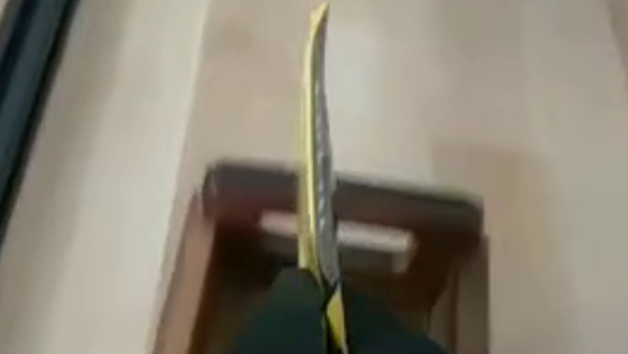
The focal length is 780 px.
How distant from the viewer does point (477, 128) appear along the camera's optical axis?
289 mm

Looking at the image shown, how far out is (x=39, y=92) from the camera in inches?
11.06

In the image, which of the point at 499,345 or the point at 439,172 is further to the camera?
the point at 439,172

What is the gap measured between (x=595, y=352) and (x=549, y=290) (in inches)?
0.91

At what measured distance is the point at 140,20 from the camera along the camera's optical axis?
0.307 m

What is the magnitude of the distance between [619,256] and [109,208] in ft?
0.557

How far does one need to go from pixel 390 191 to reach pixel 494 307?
7.8cm

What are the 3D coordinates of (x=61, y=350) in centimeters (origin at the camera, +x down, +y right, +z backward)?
(5.2, -7.6, -22.9)

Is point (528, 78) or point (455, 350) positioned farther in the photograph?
point (528, 78)

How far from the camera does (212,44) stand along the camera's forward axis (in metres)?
0.302

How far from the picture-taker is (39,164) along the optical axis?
0.870 ft

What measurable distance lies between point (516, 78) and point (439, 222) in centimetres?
12.9

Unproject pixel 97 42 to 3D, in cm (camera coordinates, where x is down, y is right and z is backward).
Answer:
(-5.2, -8.5, -29.8)

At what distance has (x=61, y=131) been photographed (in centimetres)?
27.4

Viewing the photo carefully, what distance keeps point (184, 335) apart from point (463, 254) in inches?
2.84

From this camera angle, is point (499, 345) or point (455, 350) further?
point (499, 345)

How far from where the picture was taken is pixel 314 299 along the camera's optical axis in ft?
0.314

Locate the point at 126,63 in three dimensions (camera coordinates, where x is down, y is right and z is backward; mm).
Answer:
(-43, -72, -294)

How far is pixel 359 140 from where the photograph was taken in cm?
28.2

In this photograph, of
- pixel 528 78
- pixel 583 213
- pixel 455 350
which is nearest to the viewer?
pixel 455 350

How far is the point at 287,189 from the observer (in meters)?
0.196

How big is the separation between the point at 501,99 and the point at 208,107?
0.110 meters

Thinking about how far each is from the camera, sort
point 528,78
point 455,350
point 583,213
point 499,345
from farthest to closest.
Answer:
point 528,78 > point 583,213 > point 499,345 > point 455,350
